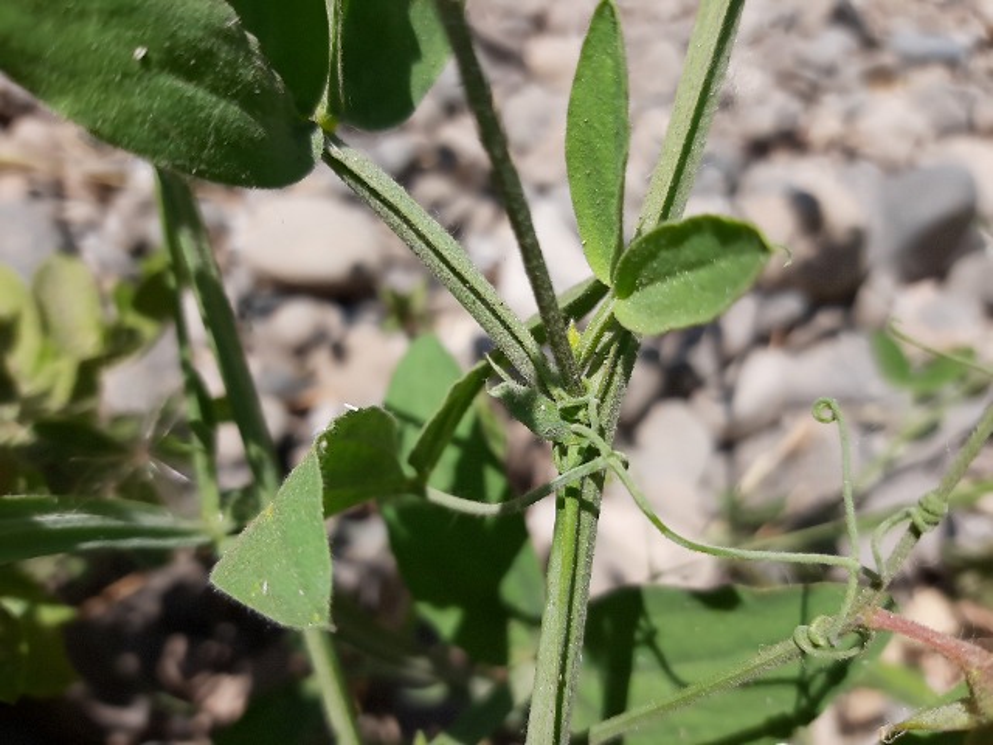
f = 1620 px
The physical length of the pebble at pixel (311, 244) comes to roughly 2.7 centimeters.
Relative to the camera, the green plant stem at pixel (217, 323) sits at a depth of 16.7 centimeters.
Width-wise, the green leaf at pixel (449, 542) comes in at 1.5 centimeters.
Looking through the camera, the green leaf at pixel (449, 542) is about 18.3 centimeters away.
